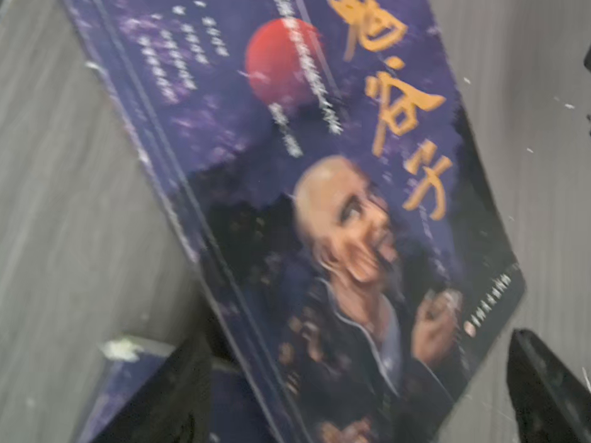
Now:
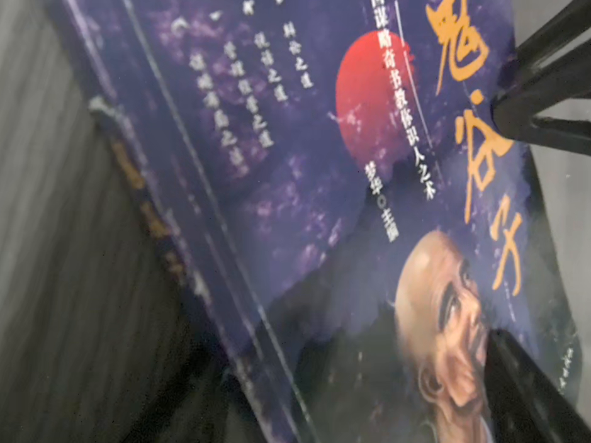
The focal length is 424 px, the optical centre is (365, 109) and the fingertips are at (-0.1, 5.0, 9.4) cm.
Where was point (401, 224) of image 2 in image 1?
[304, 147]
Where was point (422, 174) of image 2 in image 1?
[325, 115]
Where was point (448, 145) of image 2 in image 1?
[357, 97]
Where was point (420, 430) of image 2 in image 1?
[315, 282]
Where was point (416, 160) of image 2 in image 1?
[320, 105]
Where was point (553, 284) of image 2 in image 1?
[489, 219]
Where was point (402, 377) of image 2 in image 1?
[298, 245]
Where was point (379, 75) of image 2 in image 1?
[286, 47]
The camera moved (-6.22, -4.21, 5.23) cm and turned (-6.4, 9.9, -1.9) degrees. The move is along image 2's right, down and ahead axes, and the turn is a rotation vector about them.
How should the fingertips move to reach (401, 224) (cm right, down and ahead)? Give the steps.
Match in image 1: (304, 147)
Lens distortion: small
Corrected for the turn = (304, 147) rotated by (6.4, -9.9, 1.9) degrees = (226, 97)
Disparity in x = 226 - 401 = -175 px
Pixels from centre = 226 - 365 = -139 px
Depth = (focal length * move right - pixels from centre * move ahead) / disparity = (424 * (-6.22) - (-139) * 5.23) / (-175) = (-2637.28 - (-726.97)) / (-175) = -1910.31 / (-175) = 10.9 cm
Right of the camera: about 0.9 cm
Down from the camera: about 2.8 cm
Offset = (right, down, depth) - fingertips = (0.9, 2.8, 10.9) - (-0.1, 5.0, 9.4) = (1.0, -2.2, 1.5) cm
Between the fingers? no
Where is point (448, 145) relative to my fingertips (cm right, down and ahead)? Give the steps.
Match in image 1: (357, 97)
Lens distortion: small
Corrected for the turn = (357, 97) rotated by (6.4, -9.9, 1.9) degrees = (283, 47)
Disparity in x = 283 - 448 = -165 px
Pixels from centre = 283 - 365 = -82 px
Depth = (focal length * move right - pixels from centre * move ahead) / disparity = (424 * (-6.22) - (-82) * 5.23) / (-165) = (-2637.28 - (-428.86)) / (-165) = -2208.42 / (-165) = 13.4 cm
Right of the camera = (x - centre x) * depth / focal length = (448 - 365) * 13.4 / 424 = 2.6 cm
Down from the camera = (y - centre y) * depth / focal length = (145 - 109) * 13.4 / 424 = 1.1 cm
Offset = (right, down, depth) - fingertips = (2.6, 1.1, 13.4) - (-0.1, 5.0, 9.4) = (2.7, -3.9, 4.0) cm
Between the fingers? no
